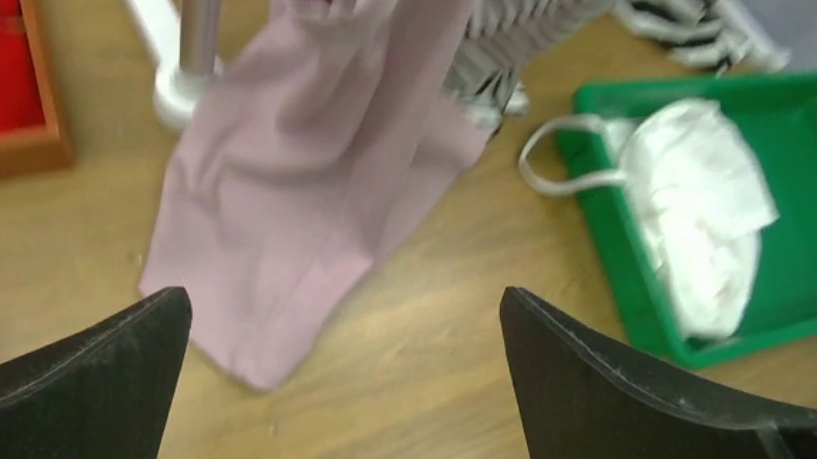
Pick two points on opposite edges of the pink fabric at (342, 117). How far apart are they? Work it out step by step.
Real size ≈ 20.8 cm
Edges: (231, 66), (460, 171)
Size in pixels = sqrt((460 - 231)^2 + (171 - 66)^2) = 252 px
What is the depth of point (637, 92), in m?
0.498
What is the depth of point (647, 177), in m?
0.477
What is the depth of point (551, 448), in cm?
11.1
